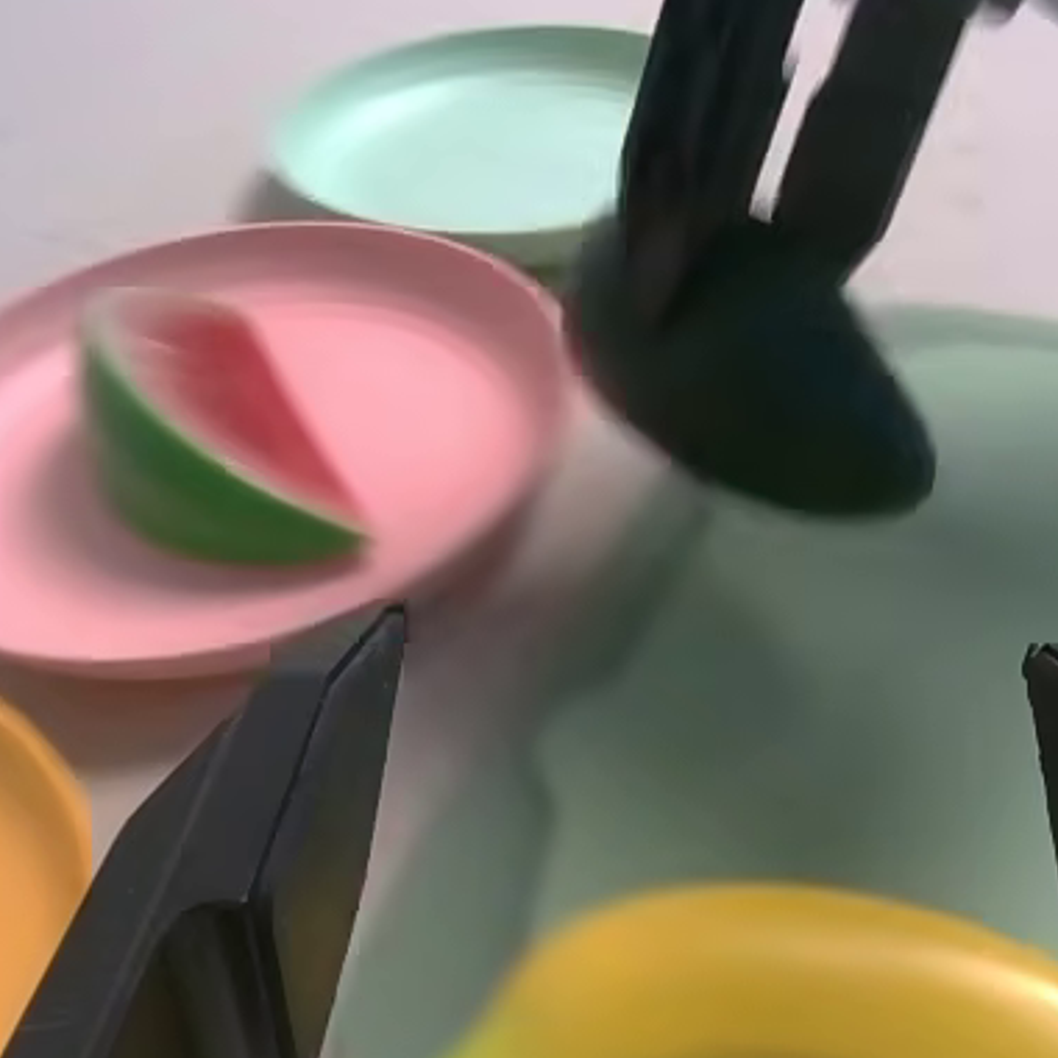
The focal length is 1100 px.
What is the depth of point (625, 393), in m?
0.245
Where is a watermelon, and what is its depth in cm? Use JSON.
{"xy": [210, 460], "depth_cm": 27.7}
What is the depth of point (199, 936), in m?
0.078
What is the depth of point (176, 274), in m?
0.367
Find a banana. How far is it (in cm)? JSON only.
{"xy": [814, 995], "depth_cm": 17.9}
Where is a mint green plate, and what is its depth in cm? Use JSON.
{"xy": [474, 137], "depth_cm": 46.5}
